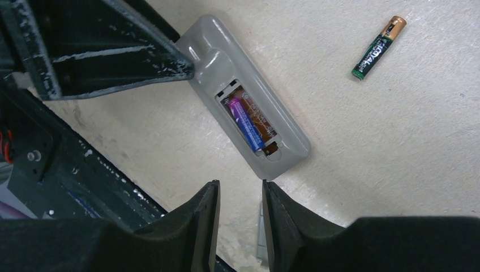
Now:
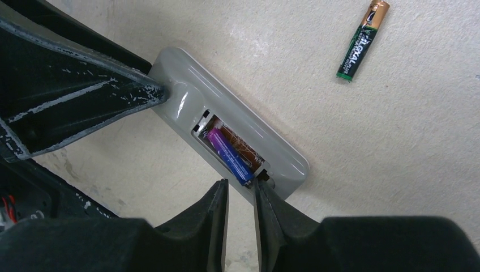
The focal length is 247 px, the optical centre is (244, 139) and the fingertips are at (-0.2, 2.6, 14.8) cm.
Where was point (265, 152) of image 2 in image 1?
[278, 126]
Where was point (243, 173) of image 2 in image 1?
[257, 141]
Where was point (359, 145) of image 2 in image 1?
[357, 135]
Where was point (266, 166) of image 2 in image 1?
[277, 139]
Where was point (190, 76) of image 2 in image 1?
[225, 45]
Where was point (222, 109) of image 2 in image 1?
[248, 81]
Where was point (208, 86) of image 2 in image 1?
[239, 58]
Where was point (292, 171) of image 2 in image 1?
[299, 147]
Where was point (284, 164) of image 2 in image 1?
[293, 139]
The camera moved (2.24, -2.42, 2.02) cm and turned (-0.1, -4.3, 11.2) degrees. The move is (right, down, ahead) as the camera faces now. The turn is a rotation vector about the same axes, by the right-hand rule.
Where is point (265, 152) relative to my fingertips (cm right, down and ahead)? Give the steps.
Match in image 1: (278, 126)
Lens distortion: small
Corrected for the turn = (278, 126) rotated by (0.1, 4.3, -11.2) degrees = (294, 117)
Disparity in y = 117 - 152 = -35 px
Pixels from centre = 117 - 139 = -22 px
Depth = (focal length * move down - pixels from centre * move ahead) / disparity = (247 * (-2.42) - (-22) * 2.02) / (-35) = (-597.74 - (-44.44)) / (-35) = -553.3 / (-35) = 15.8 cm
Right of the camera = (x - centre x) * depth / focal length = (265 - 244) * 15.8 / 247 = 1.3 cm
Down from the camera = (y - centre y) * depth / focal length = (152 - 139) * 15.8 / 247 = 0.8 cm
From the fingertips = (right, down, depth) - fingertips = (1.3, 0.8, 15.8) - (-0.2, 2.6, 14.8) = (1.5, -1.8, 1.0) cm
Is that point where the fingertips would close? no
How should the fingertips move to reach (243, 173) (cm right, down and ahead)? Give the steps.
Match in image 1: (257, 141)
Lens distortion: small
Corrected for the turn = (257, 141) rotated by (0.1, 4.3, -11.2) degrees = (276, 136)
Disparity in y = 136 - 173 = -37 px
Pixels from centre = 136 - 139 = -3 px
Depth = (focal length * move down - pixels from centre * move ahead) / disparity = (247 * (-2.42) - (-3) * 2.02) / (-37) = (-597.74 - (-6.06)) / (-37) = -591.68 / (-37) = 16.0 cm
Right of the camera = (x - centre x) * depth / focal length = (243 - 244) * 16.0 / 247 = -0.1 cm
Down from the camera = (y - centre y) * depth / focal length = (173 - 139) * 16.0 / 247 = 2.2 cm
From the fingertips = (right, down, depth) - fingertips = (-0.1, 2.2, 16.0) - (-0.2, 2.6, 14.8) = (0.1, -0.4, 1.2) cm
Is that point where the fingertips would close? maybe
